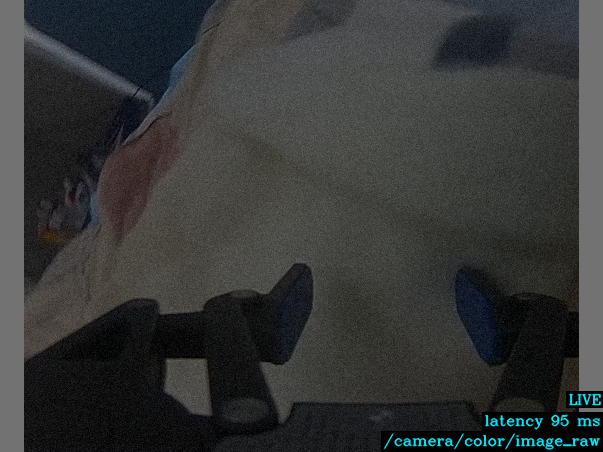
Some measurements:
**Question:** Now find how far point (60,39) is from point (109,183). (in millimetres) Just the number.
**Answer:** 842

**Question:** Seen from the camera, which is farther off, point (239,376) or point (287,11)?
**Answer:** point (287,11)

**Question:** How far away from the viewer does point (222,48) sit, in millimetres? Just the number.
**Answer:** 515

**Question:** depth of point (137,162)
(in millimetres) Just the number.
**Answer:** 611

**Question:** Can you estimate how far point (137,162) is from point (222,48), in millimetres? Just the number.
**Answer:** 201

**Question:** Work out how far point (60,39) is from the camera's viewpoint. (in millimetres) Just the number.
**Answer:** 1167

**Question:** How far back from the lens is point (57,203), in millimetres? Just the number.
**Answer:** 1380

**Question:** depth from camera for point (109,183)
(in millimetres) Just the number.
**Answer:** 620

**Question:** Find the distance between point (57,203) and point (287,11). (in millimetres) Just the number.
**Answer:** 1247

